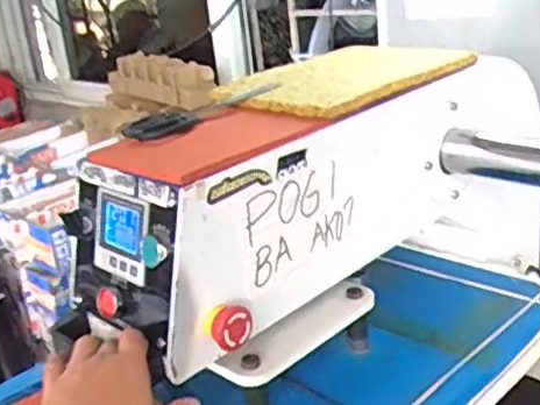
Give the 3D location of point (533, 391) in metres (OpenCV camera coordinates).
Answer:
(0.307, 0.220, 0.839)

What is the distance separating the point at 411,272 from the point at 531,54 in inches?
16.02

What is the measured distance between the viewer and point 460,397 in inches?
27.54

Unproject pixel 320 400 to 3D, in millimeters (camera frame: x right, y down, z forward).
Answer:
(47, 185, 668)

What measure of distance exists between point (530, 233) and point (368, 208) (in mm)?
418

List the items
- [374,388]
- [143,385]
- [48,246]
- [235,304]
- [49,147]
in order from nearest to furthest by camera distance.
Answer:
[143,385] → [235,304] → [374,388] → [48,246] → [49,147]

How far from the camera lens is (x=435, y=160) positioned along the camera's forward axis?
79.9cm

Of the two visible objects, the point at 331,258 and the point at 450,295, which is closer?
the point at 331,258

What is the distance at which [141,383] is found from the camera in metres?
0.528

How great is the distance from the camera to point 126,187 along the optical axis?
1.981ft

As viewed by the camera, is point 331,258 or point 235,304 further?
point 331,258

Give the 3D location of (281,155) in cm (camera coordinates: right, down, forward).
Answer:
(1.0, -4.1, 62.2)

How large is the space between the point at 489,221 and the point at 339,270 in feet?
0.999

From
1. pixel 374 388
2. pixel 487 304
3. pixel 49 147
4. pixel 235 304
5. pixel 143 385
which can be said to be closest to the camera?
pixel 143 385

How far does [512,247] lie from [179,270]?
60.2 cm

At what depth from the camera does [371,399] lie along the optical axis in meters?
0.684

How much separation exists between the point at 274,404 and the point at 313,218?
0.583 feet

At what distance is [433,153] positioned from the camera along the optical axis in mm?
795

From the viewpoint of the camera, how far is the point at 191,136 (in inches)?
26.72

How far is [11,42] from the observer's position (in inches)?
89.15

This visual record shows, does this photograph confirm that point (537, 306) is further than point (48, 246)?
No

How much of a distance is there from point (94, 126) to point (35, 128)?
0.498 ft

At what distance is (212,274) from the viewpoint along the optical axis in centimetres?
59.1
